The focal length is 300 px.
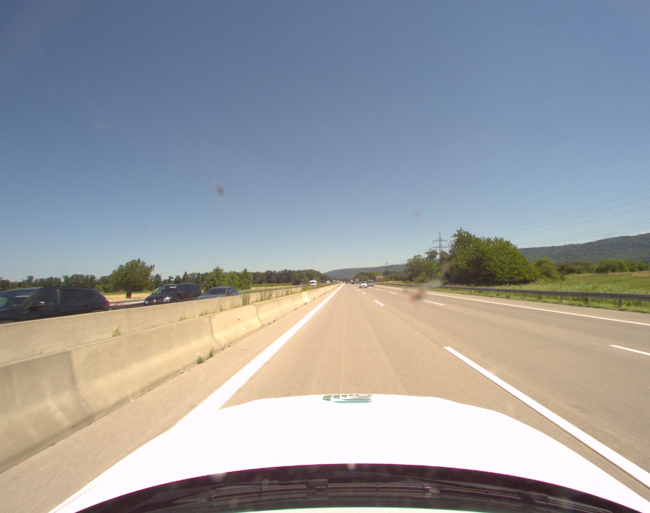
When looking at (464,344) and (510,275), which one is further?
(510,275)

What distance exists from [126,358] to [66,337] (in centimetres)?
260

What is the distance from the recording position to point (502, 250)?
5182 cm

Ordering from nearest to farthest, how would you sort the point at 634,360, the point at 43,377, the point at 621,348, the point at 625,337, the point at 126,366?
the point at 43,377, the point at 126,366, the point at 634,360, the point at 621,348, the point at 625,337

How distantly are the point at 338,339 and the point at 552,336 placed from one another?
561 cm

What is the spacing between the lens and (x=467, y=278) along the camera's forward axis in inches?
2131

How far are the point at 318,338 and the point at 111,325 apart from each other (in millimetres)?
4727

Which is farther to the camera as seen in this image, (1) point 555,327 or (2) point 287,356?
(1) point 555,327

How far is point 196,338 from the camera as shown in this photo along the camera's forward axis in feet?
20.6

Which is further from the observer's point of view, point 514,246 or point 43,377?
point 514,246

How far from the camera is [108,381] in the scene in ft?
13.0

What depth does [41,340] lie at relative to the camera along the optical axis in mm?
5511

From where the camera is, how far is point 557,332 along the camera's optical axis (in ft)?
26.2

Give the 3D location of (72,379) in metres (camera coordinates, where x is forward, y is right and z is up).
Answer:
(3.51, -2.81, -1.37)

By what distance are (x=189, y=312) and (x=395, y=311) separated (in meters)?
9.04

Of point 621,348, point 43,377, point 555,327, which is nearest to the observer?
point 43,377

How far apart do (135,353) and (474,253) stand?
186 ft

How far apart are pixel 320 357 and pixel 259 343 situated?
7.36 ft

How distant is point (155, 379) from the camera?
15.1ft

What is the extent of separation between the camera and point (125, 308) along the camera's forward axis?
7693 mm

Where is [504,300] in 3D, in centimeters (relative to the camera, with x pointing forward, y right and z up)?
(2046, 1264, -306)

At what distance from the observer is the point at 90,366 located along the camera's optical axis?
3755 mm

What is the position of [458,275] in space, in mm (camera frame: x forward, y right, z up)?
(55084, 25028, -3585)
